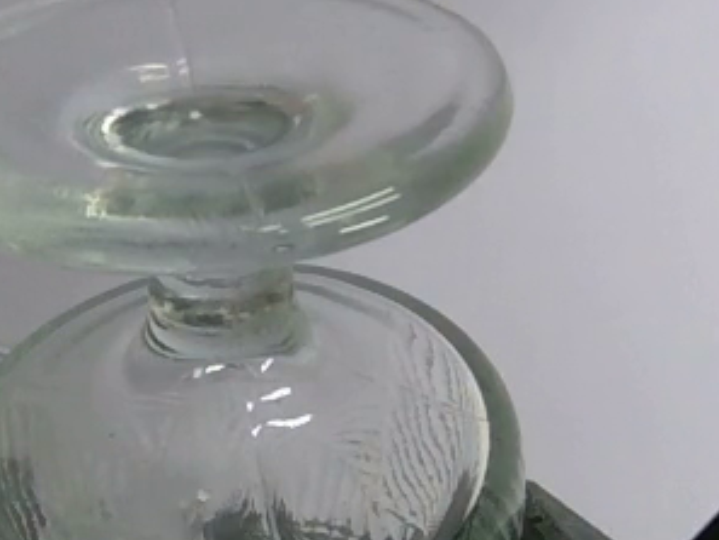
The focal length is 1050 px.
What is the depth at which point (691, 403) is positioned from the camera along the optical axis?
2.110 feet

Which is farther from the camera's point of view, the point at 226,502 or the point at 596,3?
the point at 596,3

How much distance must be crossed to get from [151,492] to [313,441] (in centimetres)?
1.8

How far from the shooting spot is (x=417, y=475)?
11.1cm

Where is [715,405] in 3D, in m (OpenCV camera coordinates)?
(0.215, 0.083, 0.641)

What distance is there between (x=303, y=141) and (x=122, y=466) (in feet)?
0.128

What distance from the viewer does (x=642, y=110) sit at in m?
0.625

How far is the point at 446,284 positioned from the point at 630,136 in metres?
0.137

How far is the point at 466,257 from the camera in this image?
2.133 feet

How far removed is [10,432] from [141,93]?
0.129ft

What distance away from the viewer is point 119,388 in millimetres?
113

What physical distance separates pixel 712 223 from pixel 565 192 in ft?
0.286

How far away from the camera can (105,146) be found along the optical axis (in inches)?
3.95

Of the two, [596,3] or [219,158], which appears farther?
[596,3]

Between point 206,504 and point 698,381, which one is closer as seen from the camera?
point 206,504

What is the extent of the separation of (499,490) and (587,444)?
1.839 feet

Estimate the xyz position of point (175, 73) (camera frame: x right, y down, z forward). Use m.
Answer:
(-0.019, -0.020, 0.110)

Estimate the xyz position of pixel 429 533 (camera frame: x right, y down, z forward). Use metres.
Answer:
(0.007, 0.028, 0.107)

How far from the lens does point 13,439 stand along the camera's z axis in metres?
0.111

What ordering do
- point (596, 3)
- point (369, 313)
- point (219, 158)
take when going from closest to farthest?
point (219, 158) → point (369, 313) → point (596, 3)

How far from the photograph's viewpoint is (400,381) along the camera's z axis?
0.118 metres

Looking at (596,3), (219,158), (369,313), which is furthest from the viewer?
(596,3)

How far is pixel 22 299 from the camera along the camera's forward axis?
69.9 cm
